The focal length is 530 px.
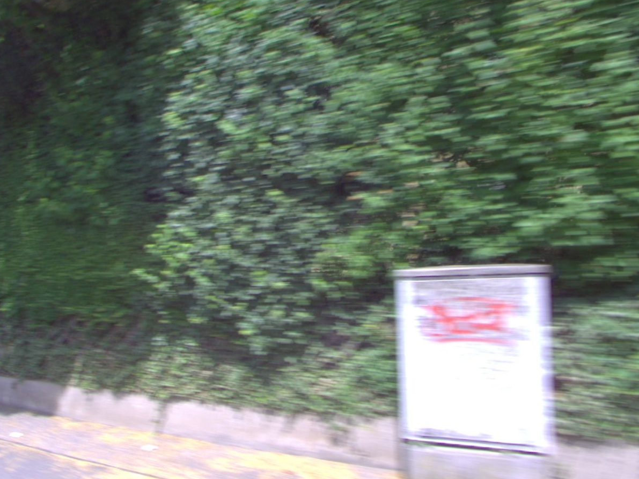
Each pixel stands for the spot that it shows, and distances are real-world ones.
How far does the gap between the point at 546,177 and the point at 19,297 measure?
4.62 metres

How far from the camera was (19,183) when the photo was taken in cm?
483

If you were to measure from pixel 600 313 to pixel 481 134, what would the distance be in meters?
1.20

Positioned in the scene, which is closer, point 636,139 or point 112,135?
point 636,139

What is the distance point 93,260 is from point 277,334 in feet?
5.95

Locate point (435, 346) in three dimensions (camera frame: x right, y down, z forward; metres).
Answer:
(0.66, 0.60, 3.09)

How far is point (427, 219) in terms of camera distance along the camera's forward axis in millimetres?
3452

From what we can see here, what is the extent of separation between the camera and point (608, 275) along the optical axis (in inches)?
125

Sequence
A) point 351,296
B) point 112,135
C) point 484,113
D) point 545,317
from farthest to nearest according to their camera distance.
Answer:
point 112,135
point 351,296
point 484,113
point 545,317

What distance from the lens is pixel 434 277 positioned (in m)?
3.12

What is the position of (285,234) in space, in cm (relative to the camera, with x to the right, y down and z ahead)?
(-24, -3, 369)

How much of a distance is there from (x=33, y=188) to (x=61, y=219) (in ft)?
1.56

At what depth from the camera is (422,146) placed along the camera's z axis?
3394 millimetres

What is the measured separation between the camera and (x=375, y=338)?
3.59 m

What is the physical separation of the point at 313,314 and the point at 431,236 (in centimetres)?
96

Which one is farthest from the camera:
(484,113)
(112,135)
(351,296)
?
(112,135)

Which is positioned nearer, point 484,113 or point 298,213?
point 484,113

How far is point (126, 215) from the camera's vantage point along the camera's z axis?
4.19 m

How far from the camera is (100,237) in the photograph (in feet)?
14.3

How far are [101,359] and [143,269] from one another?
0.95 metres

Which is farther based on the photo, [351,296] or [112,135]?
[112,135]

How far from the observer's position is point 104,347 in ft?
14.7

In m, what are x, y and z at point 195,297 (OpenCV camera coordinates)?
(-0.97, 0.44, 4.02)
